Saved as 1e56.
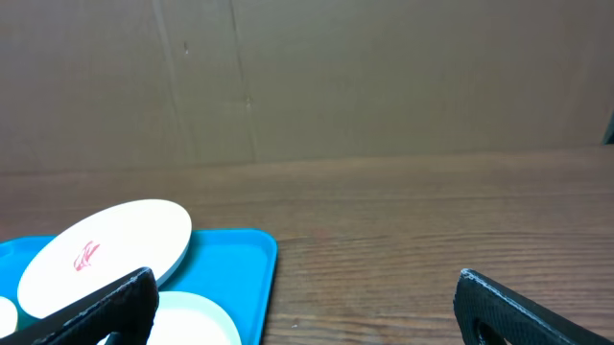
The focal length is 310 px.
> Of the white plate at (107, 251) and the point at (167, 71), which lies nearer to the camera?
The white plate at (107, 251) is closest.
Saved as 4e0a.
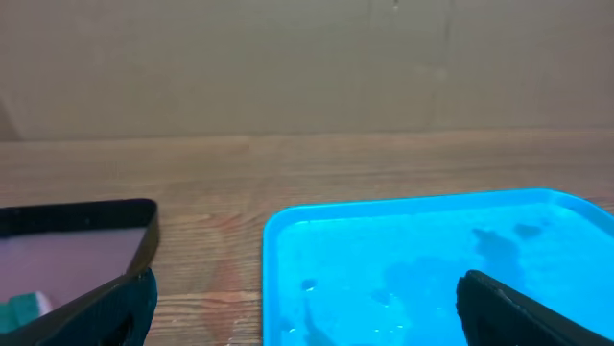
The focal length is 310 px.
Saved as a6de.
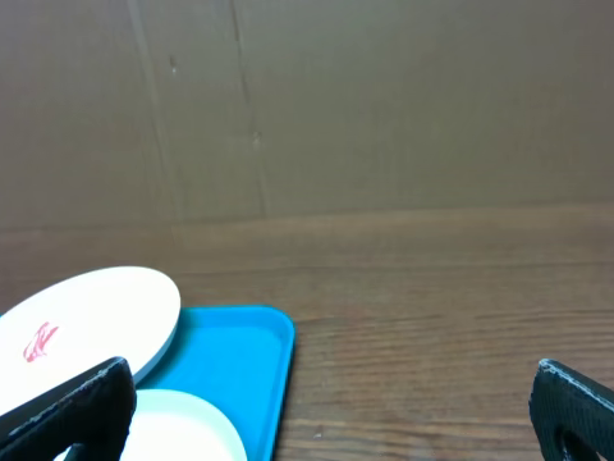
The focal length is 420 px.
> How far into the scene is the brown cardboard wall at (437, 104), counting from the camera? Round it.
It's roughly 0.55 meters from the lens.
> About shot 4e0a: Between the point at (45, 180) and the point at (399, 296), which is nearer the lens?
Going with the point at (399, 296).
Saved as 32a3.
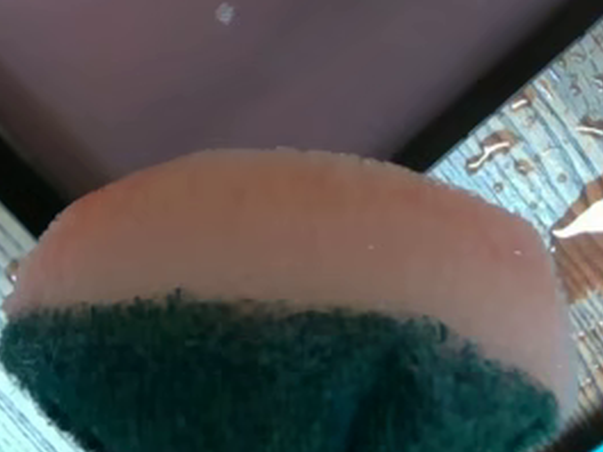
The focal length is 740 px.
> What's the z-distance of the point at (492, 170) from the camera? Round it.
About 0.28 meters.
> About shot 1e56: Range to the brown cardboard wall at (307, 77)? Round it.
I'd say 0.57 meters.
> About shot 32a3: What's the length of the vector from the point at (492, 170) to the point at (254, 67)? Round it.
They're about 0.10 meters apart.
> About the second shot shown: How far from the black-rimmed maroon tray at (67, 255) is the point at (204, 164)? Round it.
They're about 0.23 meters apart.
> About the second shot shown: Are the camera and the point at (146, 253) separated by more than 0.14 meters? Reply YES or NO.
YES.
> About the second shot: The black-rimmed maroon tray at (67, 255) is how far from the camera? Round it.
It's 0.32 meters away.
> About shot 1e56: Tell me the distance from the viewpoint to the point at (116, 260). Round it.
Approximately 0.39 meters.
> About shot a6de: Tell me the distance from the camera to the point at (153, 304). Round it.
0.42 meters from the camera.
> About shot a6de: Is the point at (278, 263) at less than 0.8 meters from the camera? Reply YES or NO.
YES.
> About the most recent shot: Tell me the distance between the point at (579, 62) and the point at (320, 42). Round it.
The distance is about 0.09 meters.
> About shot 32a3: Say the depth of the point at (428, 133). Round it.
Somewhere near 0.27 meters.
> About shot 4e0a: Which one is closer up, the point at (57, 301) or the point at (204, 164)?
Going with the point at (57, 301).
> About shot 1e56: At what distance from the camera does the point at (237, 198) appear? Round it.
Close to 0.51 meters.
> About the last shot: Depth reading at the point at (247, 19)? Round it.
0.27 meters from the camera.
